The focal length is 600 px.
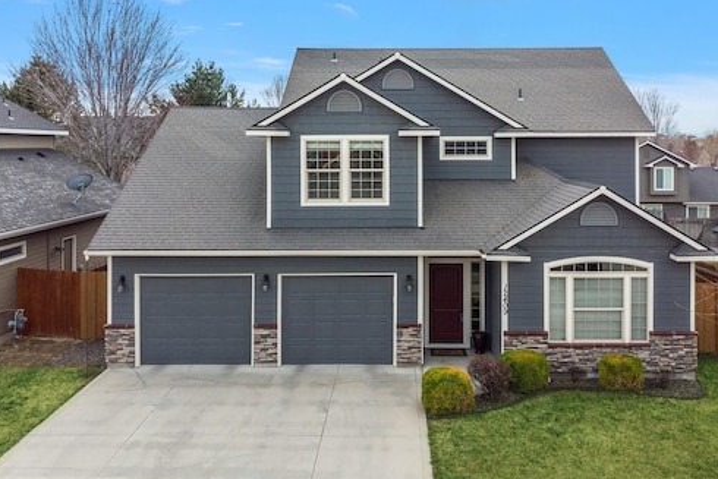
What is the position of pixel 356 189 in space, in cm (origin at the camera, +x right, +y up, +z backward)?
(-4, 117, -1398)

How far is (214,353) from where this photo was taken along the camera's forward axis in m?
13.9

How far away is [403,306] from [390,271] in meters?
0.84

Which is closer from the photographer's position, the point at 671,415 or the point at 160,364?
the point at 671,415

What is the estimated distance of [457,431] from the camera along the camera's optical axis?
10024 mm

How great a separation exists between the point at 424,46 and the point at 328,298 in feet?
42.7

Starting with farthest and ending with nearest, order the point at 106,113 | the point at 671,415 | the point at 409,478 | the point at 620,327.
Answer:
1. the point at 106,113
2. the point at 620,327
3. the point at 671,415
4. the point at 409,478

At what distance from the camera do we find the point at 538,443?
9472mm

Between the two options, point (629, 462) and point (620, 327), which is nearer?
point (629, 462)

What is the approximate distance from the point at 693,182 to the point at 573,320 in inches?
1222

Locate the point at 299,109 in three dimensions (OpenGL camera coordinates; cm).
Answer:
(-135, 300, -1377)

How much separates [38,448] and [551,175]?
13.0 metres

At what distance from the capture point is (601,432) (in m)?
9.77

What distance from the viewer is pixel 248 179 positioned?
50.8 feet

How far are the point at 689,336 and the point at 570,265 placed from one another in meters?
2.90

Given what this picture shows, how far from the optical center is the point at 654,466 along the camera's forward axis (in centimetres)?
858

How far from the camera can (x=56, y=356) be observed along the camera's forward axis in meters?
14.6

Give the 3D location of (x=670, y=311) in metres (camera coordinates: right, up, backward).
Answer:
(6.60, -1.52, -12.44)

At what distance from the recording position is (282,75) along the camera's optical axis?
5775 cm

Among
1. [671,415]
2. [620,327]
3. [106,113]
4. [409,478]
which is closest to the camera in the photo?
[409,478]

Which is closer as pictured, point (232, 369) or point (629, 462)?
point (629, 462)

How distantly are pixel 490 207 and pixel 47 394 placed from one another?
1034 cm

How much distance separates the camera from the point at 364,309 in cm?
1368
